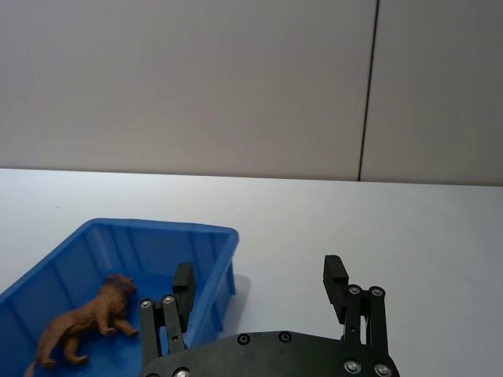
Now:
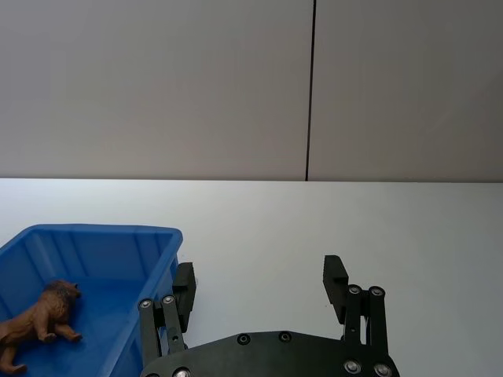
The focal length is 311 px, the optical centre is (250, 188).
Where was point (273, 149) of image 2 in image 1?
[324, 147]
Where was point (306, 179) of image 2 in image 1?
[359, 179]
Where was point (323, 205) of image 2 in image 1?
[379, 207]
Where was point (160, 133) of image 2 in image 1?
[209, 129]
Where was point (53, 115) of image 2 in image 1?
[107, 110]
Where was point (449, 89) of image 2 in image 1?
out of view
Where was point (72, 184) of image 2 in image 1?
[123, 179]
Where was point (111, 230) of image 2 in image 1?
[167, 227]
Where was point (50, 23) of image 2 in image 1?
[109, 21]
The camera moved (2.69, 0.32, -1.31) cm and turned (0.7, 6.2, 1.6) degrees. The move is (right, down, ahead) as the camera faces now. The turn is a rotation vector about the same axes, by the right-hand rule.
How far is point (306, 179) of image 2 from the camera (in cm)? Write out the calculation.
Match in image 1: (359, 179)
Lens distortion: small
Without the rotation = (359, 179) rotated by (-0.7, -6.2, -1.6) degrees = (322, 181)
Disparity in x = 322 - 306 = 16 px
Pixels from centre = 322 - 250 = 72 px
Depth = (focal length * move right - pixels from centre * move ahead) / disparity = (311 * 2.69 - 72 * (-1.31)) / 16 = (836.59 - (-94.32)) / 16 = 930.91 / 16 = 58.2 cm
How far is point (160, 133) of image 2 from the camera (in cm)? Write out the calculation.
Match in image 1: (209, 129)
Lens distortion: small
Without the rotation = (209, 129) rotated by (-0.7, -6.2, -1.6) degrees = (173, 133)
Disparity in x = 173 - 160 = 13 px
Pixels from centre = 173 - 250 = -77 px
Depth = (focal length * move right - pixels from centre * move ahead) / disparity = (311 * 2.69 - (-77) * (-1.31)) / 13 = (836.59 - 100.87) / 13 = 735.72 / 13 = 56.6 cm
